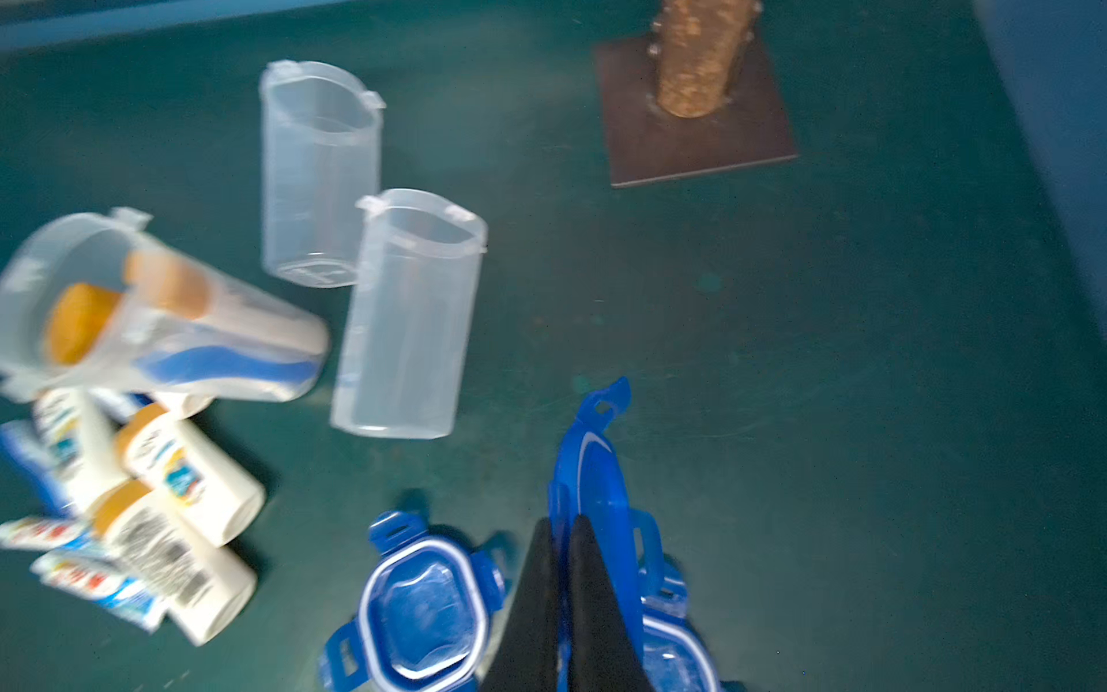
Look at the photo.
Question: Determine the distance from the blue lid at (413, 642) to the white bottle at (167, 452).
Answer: approx 21.7 cm

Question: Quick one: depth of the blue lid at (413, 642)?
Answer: It's 24.7 cm away.

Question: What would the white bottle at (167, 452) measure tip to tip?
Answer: around 12.0 cm

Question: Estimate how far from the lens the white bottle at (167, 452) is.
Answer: The white bottle at (167, 452) sits about 27.8 cm away.

